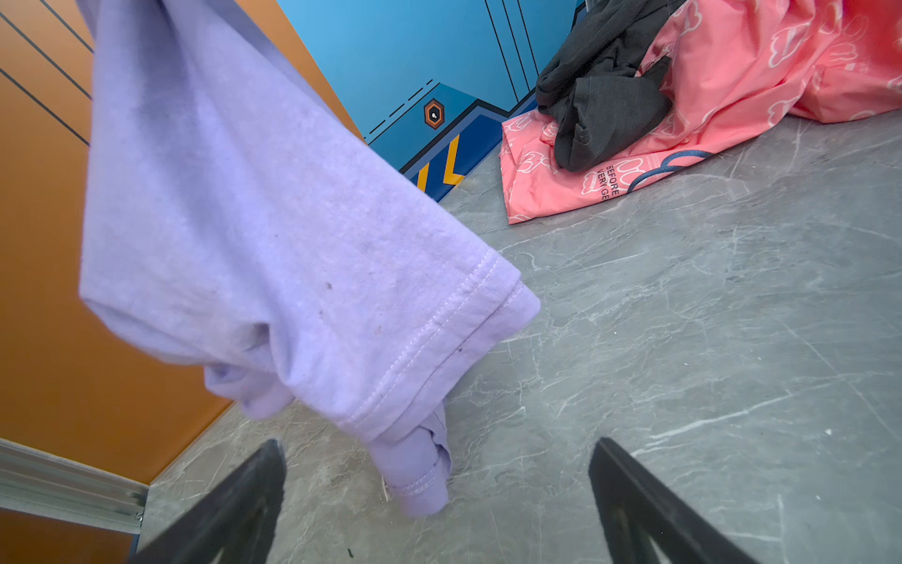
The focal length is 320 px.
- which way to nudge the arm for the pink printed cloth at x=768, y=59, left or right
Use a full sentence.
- The pink printed cloth at x=768, y=59 is positioned to the gripper's right.
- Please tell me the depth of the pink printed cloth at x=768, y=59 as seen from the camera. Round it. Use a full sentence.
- The camera sees the pink printed cloth at x=768, y=59 at a depth of 28 cm.
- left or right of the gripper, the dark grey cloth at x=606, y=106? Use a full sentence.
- The lateral correction needed for the dark grey cloth at x=606, y=106 is to the right.
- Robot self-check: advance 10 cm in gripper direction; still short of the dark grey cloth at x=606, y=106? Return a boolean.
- true
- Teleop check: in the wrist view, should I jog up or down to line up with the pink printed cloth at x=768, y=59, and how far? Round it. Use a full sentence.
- On the wrist cam picture, the pink printed cloth at x=768, y=59 is away from where the fingers aim, vertically, by 12 cm up.
